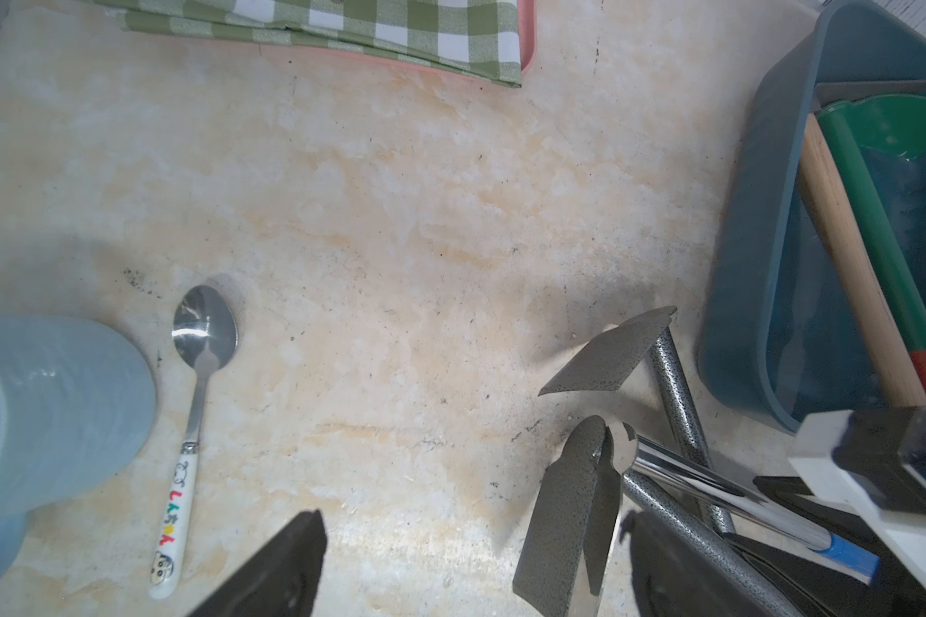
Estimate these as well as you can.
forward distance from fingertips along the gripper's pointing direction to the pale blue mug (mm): 70
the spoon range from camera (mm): 214
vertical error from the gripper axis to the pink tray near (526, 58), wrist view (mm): up by 142
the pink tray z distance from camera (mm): 281
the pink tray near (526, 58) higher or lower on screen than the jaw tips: higher
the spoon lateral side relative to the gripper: left
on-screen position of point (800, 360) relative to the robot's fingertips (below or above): above
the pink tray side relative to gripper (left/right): right
